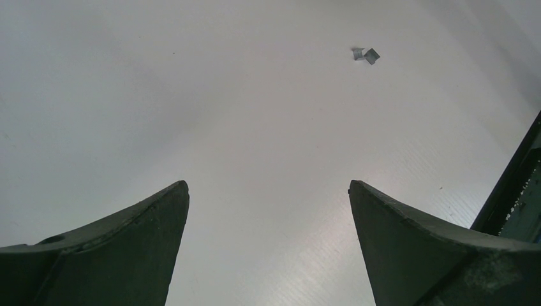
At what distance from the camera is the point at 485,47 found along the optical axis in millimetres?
425

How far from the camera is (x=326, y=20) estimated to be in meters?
0.346

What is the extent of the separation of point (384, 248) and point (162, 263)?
0.089 m

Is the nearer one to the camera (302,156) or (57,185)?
(57,185)

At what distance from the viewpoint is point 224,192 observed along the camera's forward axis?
280 millimetres

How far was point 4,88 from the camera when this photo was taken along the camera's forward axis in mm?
238

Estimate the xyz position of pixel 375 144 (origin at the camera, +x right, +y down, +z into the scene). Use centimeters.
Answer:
(12.7, -1.4, 34.1)

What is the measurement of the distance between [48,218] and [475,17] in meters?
0.611

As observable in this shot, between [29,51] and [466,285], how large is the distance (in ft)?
1.136

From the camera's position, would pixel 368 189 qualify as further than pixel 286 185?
No

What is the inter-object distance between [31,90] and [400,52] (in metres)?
0.421

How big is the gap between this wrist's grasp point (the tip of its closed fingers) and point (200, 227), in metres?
0.148

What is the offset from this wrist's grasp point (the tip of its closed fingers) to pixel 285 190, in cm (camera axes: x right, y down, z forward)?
(1.6, 2.1, 15.0)

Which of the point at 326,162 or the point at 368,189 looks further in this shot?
the point at 326,162

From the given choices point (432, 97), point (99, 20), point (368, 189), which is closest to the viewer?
point (368, 189)

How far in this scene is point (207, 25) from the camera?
0.300m

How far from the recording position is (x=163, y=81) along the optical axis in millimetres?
278

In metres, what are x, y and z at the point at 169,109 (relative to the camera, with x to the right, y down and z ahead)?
(-0.104, -0.046, 0.276)

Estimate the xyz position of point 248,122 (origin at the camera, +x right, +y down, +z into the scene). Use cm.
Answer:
(-2.6, -3.6, 29.8)

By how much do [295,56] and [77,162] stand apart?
251mm

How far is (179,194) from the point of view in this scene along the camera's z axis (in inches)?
5.23

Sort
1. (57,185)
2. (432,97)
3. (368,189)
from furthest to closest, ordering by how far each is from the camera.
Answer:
(432,97), (57,185), (368,189)

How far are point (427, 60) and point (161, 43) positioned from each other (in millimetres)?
349

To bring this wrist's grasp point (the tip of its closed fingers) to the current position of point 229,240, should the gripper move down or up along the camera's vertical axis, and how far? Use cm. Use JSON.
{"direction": "down", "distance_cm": 6.7}

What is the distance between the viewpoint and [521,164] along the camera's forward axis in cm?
41.5

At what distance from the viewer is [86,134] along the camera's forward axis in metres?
0.252

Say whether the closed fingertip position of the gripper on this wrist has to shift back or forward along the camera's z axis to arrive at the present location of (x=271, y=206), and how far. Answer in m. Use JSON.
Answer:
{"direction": "forward", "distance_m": 0.143}
